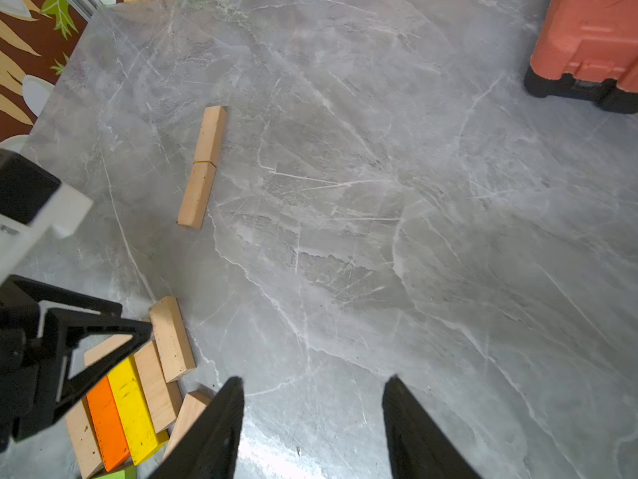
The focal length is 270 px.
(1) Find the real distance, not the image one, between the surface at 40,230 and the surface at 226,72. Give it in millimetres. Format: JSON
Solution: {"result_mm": 309}
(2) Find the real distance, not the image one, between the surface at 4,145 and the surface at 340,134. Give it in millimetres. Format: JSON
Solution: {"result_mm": 630}
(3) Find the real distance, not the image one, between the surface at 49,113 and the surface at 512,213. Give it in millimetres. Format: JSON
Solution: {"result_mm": 709}
